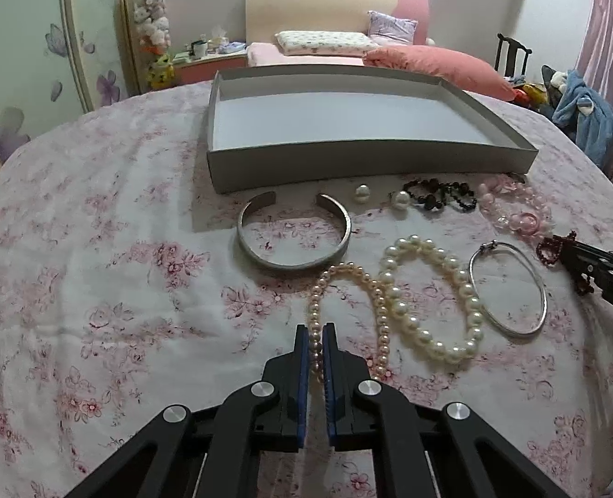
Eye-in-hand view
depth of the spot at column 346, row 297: 0.145 metres
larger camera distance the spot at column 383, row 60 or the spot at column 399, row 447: the spot at column 383, row 60
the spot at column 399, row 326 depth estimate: 0.136 metres
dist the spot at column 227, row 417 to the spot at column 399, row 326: 0.102 metres
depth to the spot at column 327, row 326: 0.120 metres
